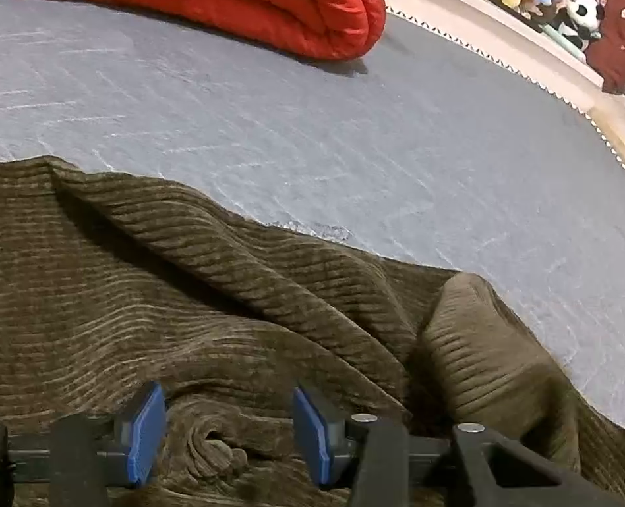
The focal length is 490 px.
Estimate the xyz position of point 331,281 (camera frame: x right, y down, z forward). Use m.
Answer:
(0.013, 0.019, 0.346)

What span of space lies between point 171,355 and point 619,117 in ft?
5.301

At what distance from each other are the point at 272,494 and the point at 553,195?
701 mm

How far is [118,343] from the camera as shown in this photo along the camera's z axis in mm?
252

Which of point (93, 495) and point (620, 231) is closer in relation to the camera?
point (93, 495)

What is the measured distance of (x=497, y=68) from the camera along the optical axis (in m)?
1.222

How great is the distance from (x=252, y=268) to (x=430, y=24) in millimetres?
1155

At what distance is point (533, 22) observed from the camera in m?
1.295

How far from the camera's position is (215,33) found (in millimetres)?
686

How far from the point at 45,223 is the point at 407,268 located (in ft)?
0.919

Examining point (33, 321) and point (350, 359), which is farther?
point (350, 359)

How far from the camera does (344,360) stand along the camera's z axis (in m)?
0.301

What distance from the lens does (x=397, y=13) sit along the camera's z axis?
1.180 metres

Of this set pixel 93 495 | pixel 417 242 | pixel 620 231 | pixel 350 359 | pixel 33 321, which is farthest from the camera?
pixel 620 231

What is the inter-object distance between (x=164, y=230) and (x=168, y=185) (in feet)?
0.111

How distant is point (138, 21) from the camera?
0.631 m

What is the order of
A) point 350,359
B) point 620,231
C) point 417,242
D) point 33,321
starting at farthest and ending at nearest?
point 620,231
point 417,242
point 350,359
point 33,321

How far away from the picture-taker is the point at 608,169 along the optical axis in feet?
3.416

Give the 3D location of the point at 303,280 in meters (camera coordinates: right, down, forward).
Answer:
(-0.006, 0.019, 0.341)

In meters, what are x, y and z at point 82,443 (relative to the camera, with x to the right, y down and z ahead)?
(-0.044, 0.038, 0.084)

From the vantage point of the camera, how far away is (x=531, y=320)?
47.6cm

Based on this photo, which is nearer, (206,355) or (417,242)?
(206,355)

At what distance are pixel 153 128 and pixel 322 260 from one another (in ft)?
0.757
